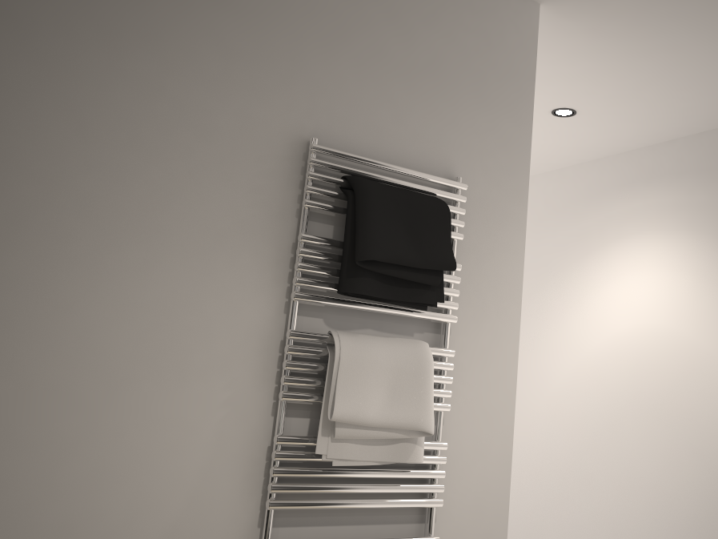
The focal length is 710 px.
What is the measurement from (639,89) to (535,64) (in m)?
0.80

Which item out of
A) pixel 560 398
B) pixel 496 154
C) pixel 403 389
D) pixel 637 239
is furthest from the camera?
pixel 560 398

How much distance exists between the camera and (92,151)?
1.49 m

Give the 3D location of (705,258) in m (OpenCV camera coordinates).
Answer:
(1.48, -0.05, 2.99)

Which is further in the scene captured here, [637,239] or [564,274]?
[564,274]

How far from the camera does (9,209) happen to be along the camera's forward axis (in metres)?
1.41

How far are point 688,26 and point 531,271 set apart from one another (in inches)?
74.9

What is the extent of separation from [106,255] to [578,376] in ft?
8.69

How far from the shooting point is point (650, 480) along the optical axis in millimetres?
3081

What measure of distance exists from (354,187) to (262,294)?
1.09 ft

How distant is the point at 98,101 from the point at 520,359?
9.58ft

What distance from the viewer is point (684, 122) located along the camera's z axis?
3001mm

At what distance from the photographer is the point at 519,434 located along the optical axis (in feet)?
12.6

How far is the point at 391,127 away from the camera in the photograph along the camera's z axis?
1863 millimetres

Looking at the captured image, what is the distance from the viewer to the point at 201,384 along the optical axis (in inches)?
62.1

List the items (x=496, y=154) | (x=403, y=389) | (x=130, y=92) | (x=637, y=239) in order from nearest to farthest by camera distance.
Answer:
1. (x=130, y=92)
2. (x=403, y=389)
3. (x=496, y=154)
4. (x=637, y=239)

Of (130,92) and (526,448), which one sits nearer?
(130,92)

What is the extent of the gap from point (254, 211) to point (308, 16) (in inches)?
20.7

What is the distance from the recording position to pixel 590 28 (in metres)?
2.28

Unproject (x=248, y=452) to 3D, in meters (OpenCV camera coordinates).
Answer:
(-0.25, 0.41, 1.62)

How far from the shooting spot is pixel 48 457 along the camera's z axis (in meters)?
1.42

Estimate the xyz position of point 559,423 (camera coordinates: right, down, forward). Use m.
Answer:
(1.01, 0.77, 3.58)
